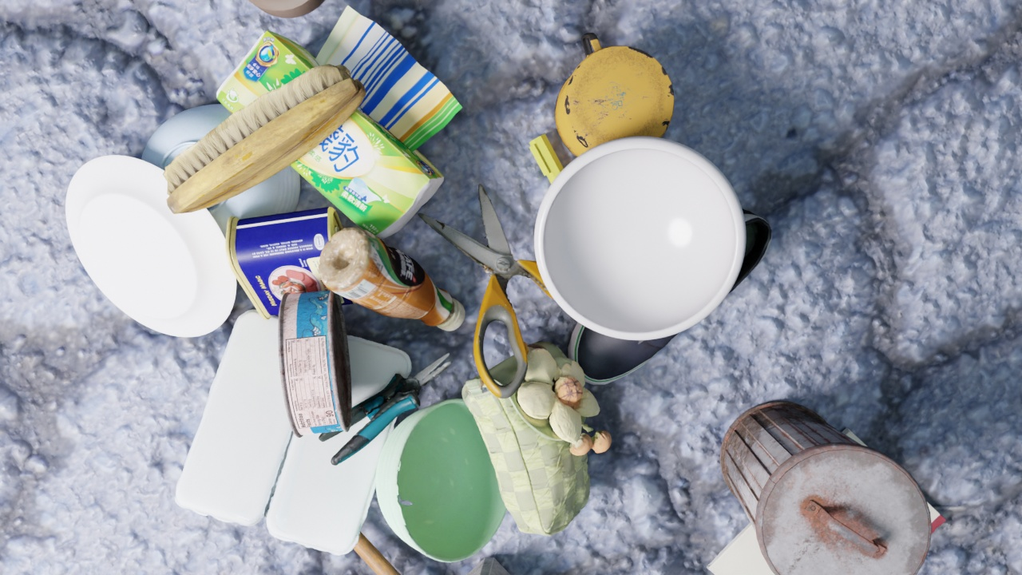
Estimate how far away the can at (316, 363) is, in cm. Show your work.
Endpoints: (310, 292), (320, 433)
Physical size ≈ 12.7 cm
Size in pixels = √((320 − 310)² + (433 − 292)²) = 141 px
Focal length ≈ 730 px
Distance = focal length × physical size ÷ size in pixels = 730 × 12.7 ÷ 141 = 65.8 cm
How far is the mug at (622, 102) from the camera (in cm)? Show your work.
Endpoints: (583, 34), (583, 153)
Physical size ≈ 10.9 cm
Size in pixels = 153 − 34 = 119 px
Distance = focal length × physical size ÷ size in pixels = 730 × 10.9 ÷ 119 = 66.9 cm
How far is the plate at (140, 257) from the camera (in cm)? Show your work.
Endpoints: (72, 177), (228, 316)
Physical size ≈ 19.6 cm
Size in pixels = √((228 − 72)² + (316 − 177)²) = 209 px
Distance = focal length × physical size ÷ size in pixels = 730 × 19.6 ÷ 209 = 68.5 cm
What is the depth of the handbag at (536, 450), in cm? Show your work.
Endpoints: (528, 347), (588, 498)
Physical size ≈ 15.5 cm
Size in pixels = √((588 − 528)² + (498 − 347)²) = 162 px
Distance = focal length × physical size ÷ size in pixels = 730 × 15.5 ÷ 162 = 69.8 cm
